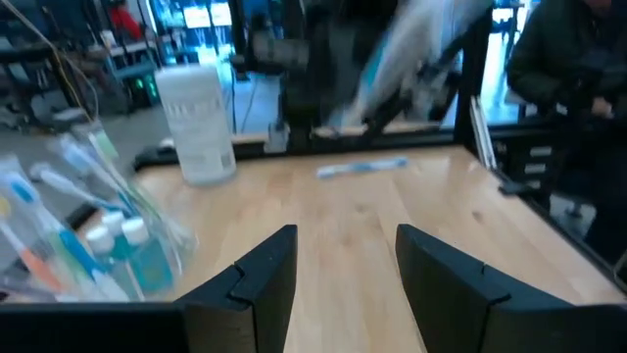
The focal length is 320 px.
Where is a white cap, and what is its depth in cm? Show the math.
Location: (133, 226)
Edge pixels: (130, 220), (141, 243)
Span in pixels = √((141 - 130)² + (243 - 220)²) = 25 px
Actual span ≈ 2.8 cm
Depth = focal length × actual span / span in pixels = 320 × 2.8 / 25 = 35.8 cm
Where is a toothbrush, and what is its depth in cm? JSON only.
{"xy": [40, 270], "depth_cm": 29.6}
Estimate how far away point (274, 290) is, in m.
0.07
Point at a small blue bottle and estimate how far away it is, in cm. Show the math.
Location: (149, 260)
Edge pixels: (131, 218), (160, 290)
Span in pixels = √((160 - 131)² + (290 - 218)²) = 78 px
Actual span ≈ 9.4 cm
Depth = focal length × actual span / span in pixels = 320 × 9.4 / 78 = 38.6 cm
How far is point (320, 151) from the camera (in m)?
0.70
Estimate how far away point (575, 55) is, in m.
1.01
